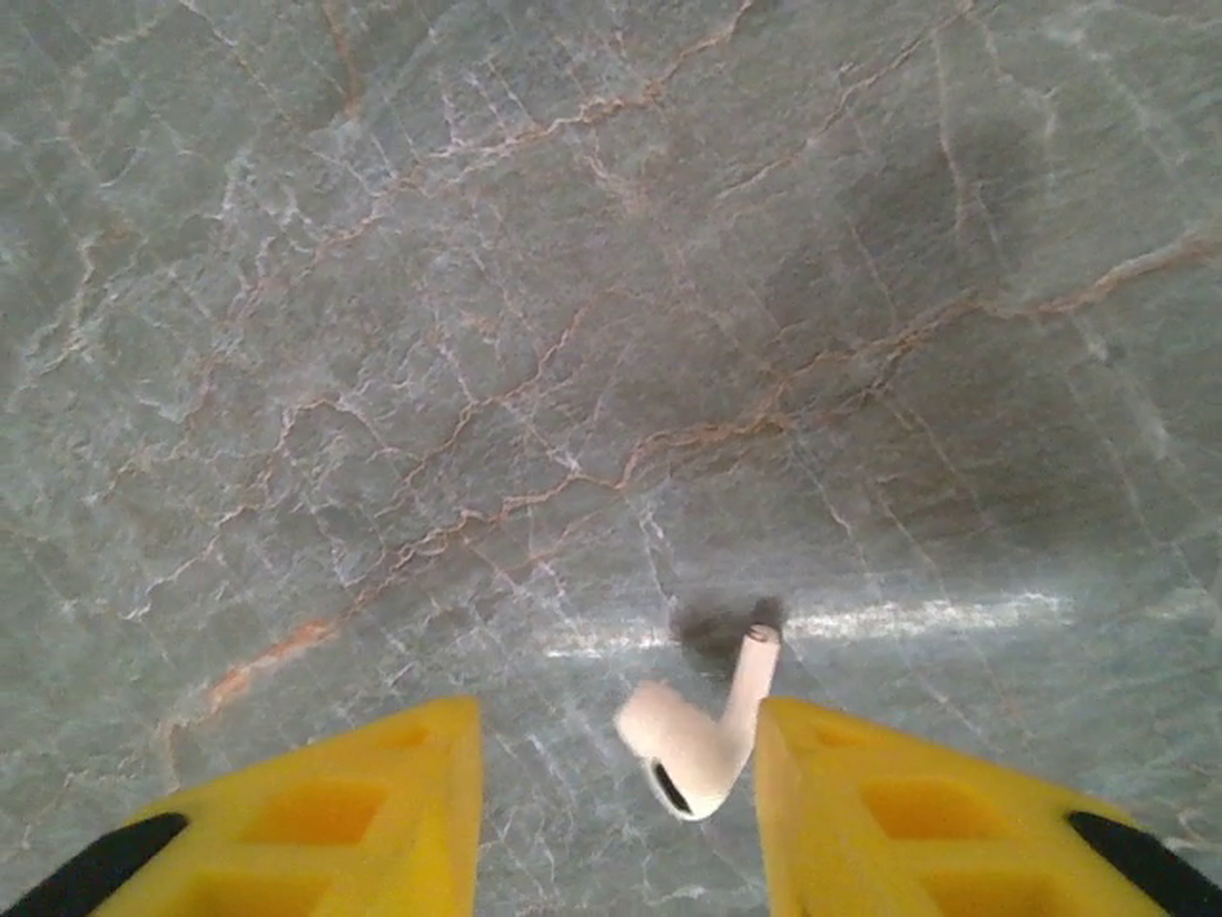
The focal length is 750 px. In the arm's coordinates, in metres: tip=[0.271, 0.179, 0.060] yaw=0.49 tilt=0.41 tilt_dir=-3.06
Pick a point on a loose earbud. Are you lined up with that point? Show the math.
Loose earbud: at (703, 736)
Spot straight below the gripper: (712, 584)
Error right in the picture ~ 0.003 m
Error up in the picture ~ -0.021 m
Picture right, in the arm's axes = (cos(yaw), sin(yaw)) = (cos(0.49), sin(0.49)) = (0.882, 0.471)
Picture up, in the arm's axes = (-sin(yaw), cos(yaw)) = (-0.471, 0.882)
Move = error right * picture right + error up * picture up = 0.003 * (0.882, 0.471) + (-0.021) * (-0.471, 0.882) = (0.013, -0.017) m
Goal = tip + move = (0.271, 0.179) + (0.013, -0.017) = (0.284, 0.162) m
Distance to move = sqrt(0.013**2 + (-0.017)**2) = 0.021 m
Lined up (within 0.02 m)? 0.021 >= 0.02, so no
